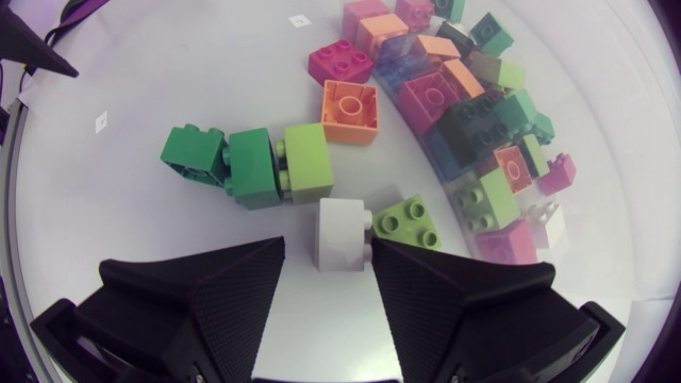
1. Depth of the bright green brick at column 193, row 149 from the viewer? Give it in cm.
10.2
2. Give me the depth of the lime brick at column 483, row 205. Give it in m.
0.118
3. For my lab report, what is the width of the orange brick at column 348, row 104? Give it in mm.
31
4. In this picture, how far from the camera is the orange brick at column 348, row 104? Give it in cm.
13.5
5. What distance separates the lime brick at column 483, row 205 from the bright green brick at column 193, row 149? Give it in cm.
15.7
